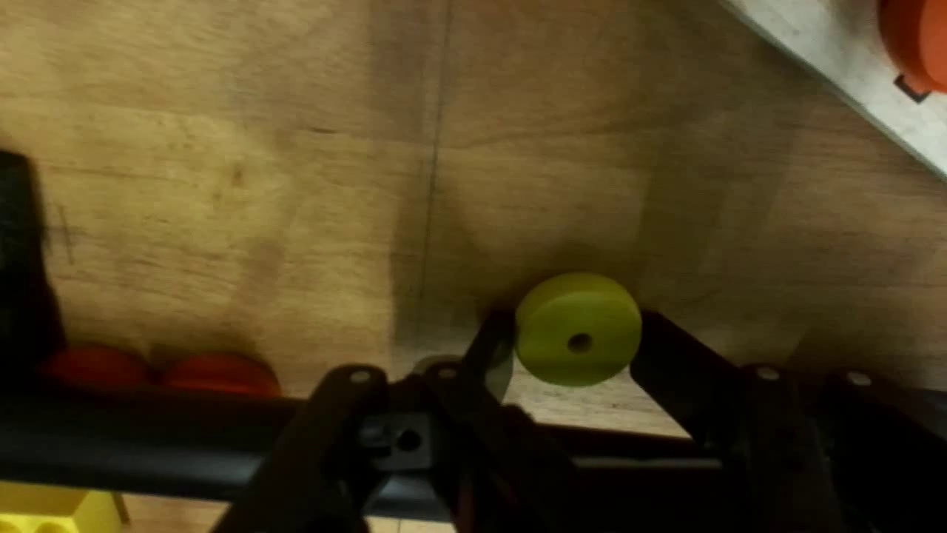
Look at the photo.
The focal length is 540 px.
<question>How wide is the round yellow block @ (577, 312) where the fingers would close on it? Tell me briefly.</question>
<answer>About 3.5 cm across.</answer>
